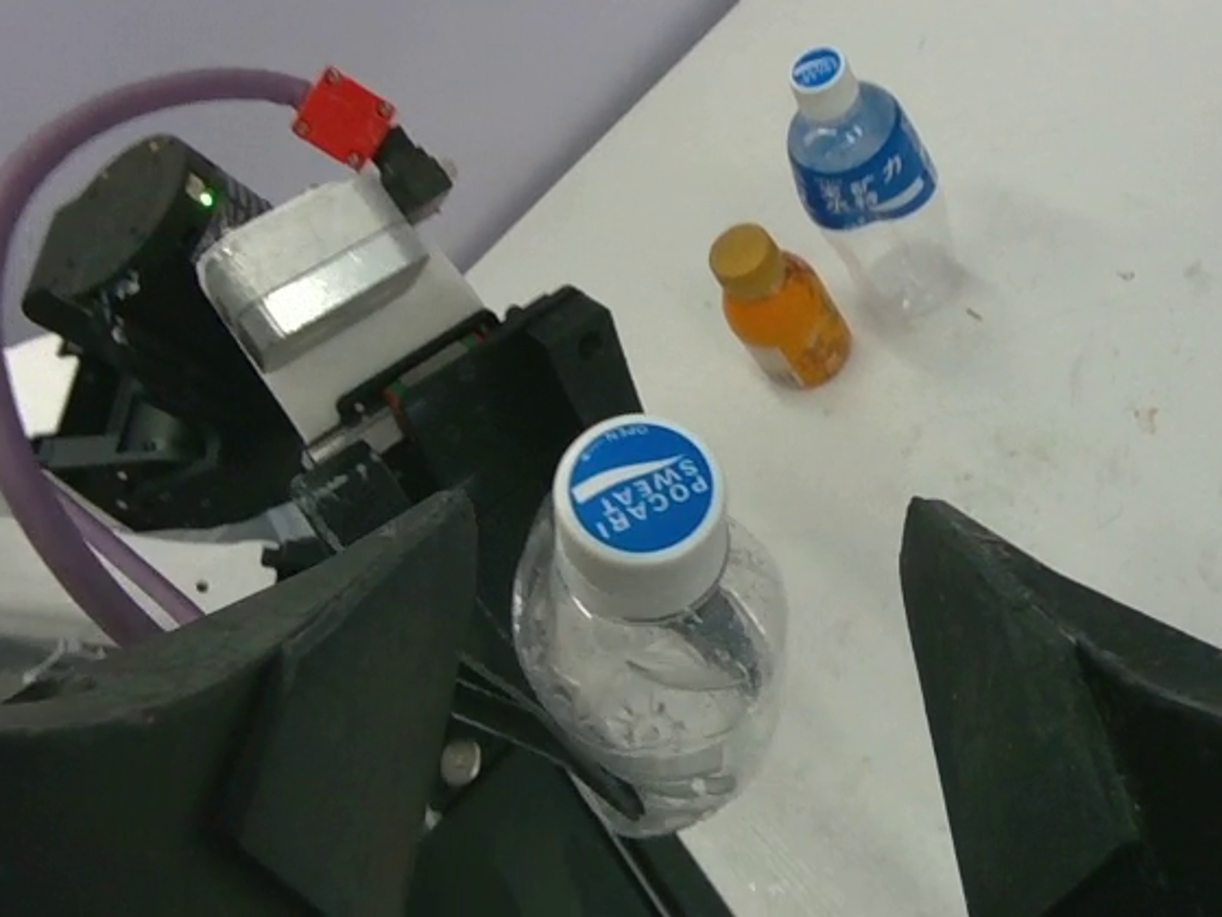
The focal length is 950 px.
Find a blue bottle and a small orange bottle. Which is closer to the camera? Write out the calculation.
Blue bottle: at (863, 164), depth ≈ 49.3 cm
Small orange bottle: at (784, 317), depth ≈ 57.3 cm
Depths: 49.3 < 57.3
Closer: blue bottle
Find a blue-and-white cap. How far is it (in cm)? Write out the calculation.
Pixel: (638, 490)
Endpoints: (631, 415), (649, 619)
Size in the image = sqrt((649 - 631)^2 + (619 - 415)^2) = 205 px
Physical size ≈ 3.6 cm
Depth = focal length * physical size / size in the image = 950 * 3.6 / 205 = 16.7 cm
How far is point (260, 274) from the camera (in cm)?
20.2
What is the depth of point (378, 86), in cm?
71.6
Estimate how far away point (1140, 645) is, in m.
0.087
